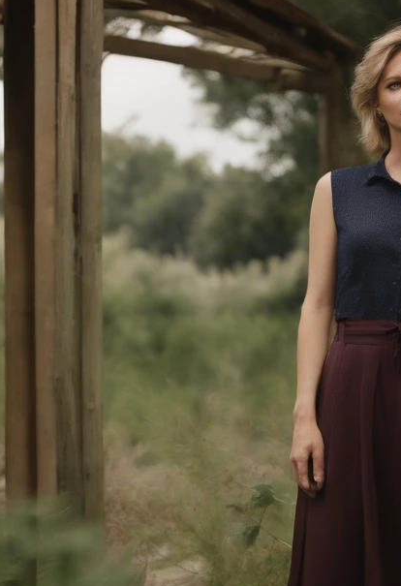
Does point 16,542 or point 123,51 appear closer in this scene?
point 16,542

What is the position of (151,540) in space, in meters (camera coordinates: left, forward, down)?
(0.24, 4.91, 1.22)

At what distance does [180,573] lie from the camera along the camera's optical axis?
4807 mm

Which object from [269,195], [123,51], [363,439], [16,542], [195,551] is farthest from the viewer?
[269,195]

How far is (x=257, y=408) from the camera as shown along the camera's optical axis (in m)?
7.58

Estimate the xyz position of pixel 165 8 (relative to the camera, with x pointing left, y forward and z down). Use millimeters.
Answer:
(160, 4638, -1302)

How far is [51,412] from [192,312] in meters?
9.62

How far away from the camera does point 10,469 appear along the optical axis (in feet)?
12.3

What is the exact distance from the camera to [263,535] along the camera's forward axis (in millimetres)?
4778

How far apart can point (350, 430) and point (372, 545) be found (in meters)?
0.33

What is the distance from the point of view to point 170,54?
5.92 m

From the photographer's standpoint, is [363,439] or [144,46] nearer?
[363,439]

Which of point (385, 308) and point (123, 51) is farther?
point (123, 51)

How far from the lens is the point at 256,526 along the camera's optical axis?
3889 mm

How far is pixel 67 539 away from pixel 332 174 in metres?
1.63

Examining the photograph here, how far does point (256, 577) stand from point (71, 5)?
8.12 ft

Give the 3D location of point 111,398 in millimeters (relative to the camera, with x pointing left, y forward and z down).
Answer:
(712, 8098, 852)

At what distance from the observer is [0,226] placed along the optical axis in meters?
15.2

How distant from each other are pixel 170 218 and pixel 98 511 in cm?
1802

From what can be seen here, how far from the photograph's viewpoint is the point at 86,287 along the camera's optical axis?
3839 mm

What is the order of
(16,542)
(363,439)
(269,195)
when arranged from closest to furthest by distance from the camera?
(16,542)
(363,439)
(269,195)

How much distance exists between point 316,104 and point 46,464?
563 cm

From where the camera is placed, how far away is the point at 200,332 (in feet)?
38.4
